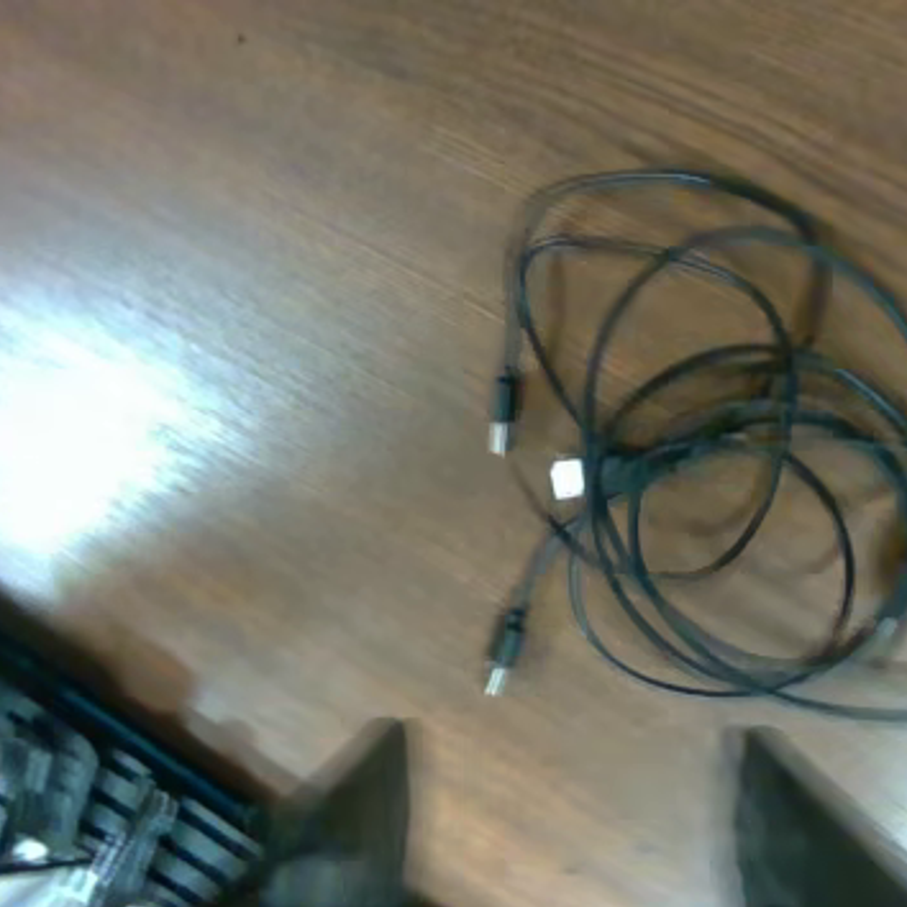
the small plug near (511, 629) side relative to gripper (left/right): left
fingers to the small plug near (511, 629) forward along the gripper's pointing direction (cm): 20.4
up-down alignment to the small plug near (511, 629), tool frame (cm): down 13.0
